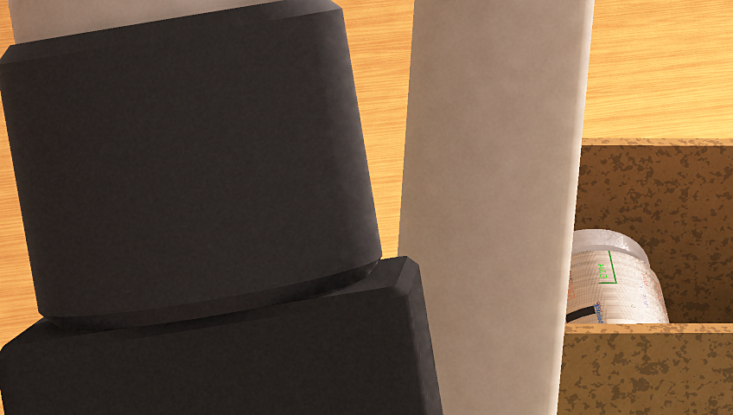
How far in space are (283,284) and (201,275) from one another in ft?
0.046

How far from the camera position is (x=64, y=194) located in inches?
18.39

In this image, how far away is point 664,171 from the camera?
136.1cm

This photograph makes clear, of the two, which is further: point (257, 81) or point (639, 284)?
point (639, 284)

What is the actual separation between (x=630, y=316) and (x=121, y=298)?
0.830 meters

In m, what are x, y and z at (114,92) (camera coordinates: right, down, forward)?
(-0.042, -0.019, 0.459)

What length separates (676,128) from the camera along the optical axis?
3.540m

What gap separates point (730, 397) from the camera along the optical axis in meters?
1.197

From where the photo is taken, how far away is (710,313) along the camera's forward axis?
1399mm

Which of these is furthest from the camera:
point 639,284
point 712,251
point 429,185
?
point 712,251

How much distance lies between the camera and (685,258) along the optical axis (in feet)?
4.540

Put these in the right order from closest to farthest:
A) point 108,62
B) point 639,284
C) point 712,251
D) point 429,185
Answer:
1. point 108,62
2. point 429,185
3. point 639,284
4. point 712,251

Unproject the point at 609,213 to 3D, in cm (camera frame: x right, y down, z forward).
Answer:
(12.0, 0.3, 136.9)

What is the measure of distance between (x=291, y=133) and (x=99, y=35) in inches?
1.42

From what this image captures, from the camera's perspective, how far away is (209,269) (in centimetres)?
46.1

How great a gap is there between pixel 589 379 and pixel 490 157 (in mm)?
395

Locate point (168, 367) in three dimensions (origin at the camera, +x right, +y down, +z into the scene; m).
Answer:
(-0.033, 0.027, 0.466)

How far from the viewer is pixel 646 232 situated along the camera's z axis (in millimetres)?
1375

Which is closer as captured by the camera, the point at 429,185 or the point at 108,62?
the point at 108,62

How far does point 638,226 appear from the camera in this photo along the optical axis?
1374 mm

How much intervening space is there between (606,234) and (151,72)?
2.877 feet

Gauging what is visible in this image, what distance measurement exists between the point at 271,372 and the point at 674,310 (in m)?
0.948
